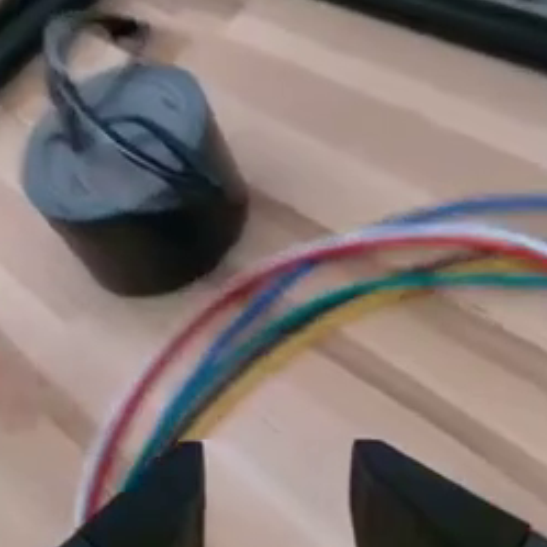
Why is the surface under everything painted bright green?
The surface isn't bright green; it is a light tan, wood-like colour.
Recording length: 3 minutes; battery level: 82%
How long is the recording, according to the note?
3 minutes
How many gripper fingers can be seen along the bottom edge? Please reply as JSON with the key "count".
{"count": 2}
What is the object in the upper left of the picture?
A dark cylinder with a grey top and wires
Measured side to side, is the object located at 137,174 larger than 0.2 m?
No
